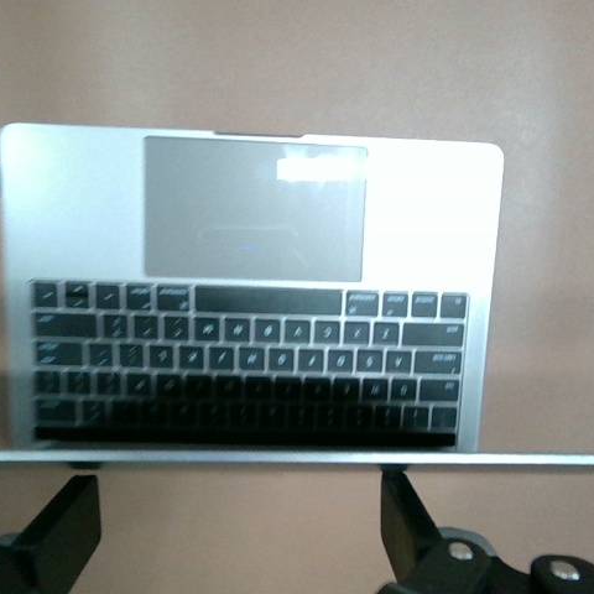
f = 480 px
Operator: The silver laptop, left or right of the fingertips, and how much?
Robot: left 0.017 meters
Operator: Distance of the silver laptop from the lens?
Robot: 0.298 meters
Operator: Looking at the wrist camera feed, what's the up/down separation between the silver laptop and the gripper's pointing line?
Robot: up 0.057 meters
